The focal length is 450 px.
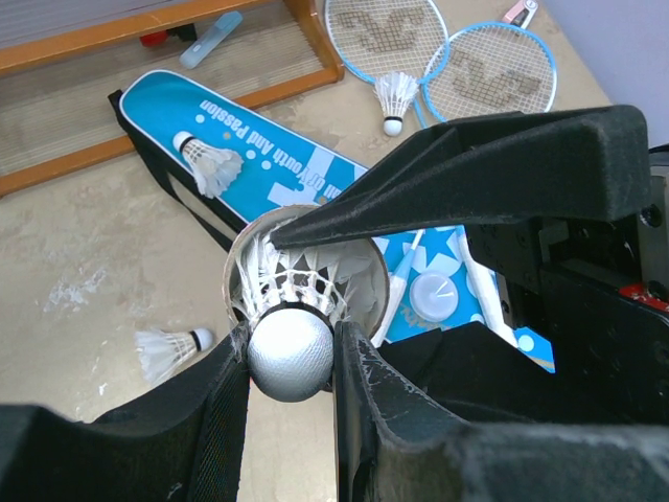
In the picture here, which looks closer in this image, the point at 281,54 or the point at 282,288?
the point at 282,288

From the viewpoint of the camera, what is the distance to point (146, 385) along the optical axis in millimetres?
508

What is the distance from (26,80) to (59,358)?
0.377 meters

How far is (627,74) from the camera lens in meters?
0.782

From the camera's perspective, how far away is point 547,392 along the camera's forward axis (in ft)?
0.472

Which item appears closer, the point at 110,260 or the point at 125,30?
the point at 125,30

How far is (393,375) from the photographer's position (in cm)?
10.2

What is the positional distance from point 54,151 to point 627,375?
651 millimetres

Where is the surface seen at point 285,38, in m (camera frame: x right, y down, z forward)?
(-0.076, -0.328, 0.693)

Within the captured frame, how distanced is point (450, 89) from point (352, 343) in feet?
2.207

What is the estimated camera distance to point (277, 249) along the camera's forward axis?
16.3 cm

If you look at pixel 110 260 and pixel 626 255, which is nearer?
pixel 626 255

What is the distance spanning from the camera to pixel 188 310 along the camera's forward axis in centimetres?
54.4

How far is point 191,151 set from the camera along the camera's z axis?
54.0 cm

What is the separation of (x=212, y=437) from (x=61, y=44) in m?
0.503

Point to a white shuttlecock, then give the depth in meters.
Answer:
(290, 355), 0.124 meters

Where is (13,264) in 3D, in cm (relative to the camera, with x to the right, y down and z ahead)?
(-38.2, 1.6, 52.2)

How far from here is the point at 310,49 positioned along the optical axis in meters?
0.695
